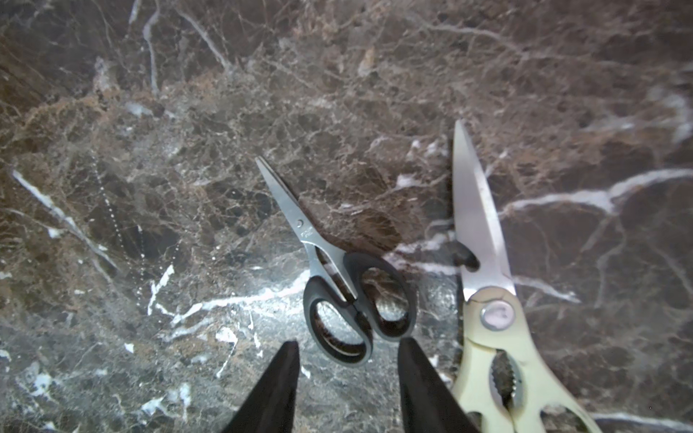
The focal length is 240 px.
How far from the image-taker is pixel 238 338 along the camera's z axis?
0.488 ft

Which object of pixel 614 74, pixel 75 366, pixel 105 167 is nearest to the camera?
pixel 614 74

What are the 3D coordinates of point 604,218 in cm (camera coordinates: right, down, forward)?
(12.1, 0.1, 11.3)

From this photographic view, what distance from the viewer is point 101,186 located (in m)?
0.145

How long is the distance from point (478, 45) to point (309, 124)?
0.275 feet

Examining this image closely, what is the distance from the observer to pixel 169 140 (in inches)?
5.31

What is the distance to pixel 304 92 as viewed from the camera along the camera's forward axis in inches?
4.79

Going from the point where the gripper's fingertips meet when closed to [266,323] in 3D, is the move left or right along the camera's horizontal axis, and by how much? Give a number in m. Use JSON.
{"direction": "left", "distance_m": 0.047}

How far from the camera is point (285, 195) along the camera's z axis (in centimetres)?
12.8

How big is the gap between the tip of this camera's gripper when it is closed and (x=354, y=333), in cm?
4.5

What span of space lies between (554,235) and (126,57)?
0.237m

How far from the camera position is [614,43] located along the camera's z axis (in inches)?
4.02

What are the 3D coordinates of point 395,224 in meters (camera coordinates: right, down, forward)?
(0.027, 0.004, 0.126)

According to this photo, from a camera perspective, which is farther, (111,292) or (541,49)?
(111,292)

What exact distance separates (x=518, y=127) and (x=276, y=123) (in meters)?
0.116

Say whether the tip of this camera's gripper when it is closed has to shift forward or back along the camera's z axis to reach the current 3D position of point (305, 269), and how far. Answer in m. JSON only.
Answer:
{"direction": "forward", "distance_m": 0.041}

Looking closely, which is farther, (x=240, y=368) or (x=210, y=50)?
(x=240, y=368)

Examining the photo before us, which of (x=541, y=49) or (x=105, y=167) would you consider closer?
(x=541, y=49)

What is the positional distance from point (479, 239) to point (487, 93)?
0.063m

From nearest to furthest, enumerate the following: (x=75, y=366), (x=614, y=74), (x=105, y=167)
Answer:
(x=614, y=74) < (x=105, y=167) < (x=75, y=366)

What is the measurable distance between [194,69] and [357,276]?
0.439 ft

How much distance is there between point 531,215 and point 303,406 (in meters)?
0.163

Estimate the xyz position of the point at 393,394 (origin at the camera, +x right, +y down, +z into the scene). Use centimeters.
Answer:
(2.9, 9.6, 14.1)

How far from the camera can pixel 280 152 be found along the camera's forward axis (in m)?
0.128

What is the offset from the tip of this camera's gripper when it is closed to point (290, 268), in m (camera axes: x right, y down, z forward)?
(-0.031, -0.023, 0.042)

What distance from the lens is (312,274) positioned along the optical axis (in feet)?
0.445

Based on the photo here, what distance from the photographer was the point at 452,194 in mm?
120
